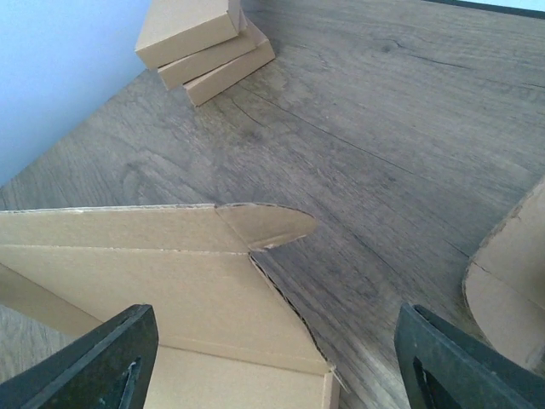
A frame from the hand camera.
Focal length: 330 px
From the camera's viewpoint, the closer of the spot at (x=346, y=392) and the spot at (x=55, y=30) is the spot at (x=346, y=392).
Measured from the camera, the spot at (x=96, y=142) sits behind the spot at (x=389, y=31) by 0.118 m.
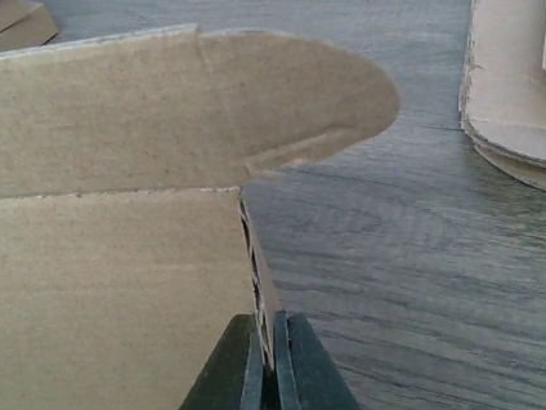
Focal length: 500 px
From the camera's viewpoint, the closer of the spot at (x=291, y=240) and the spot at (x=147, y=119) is the spot at (x=147, y=119).
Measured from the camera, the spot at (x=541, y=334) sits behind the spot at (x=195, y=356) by 0.090 m.
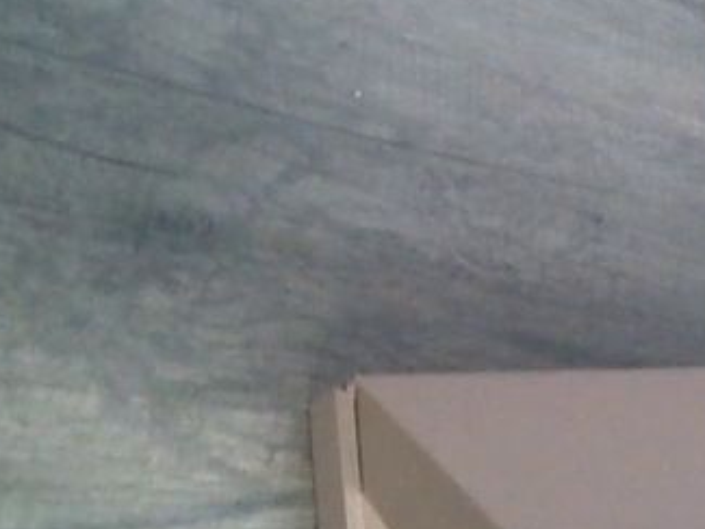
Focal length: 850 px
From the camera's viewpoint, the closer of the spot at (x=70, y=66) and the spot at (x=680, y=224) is the spot at (x=70, y=66).
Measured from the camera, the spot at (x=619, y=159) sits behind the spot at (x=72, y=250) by 0.100 m.
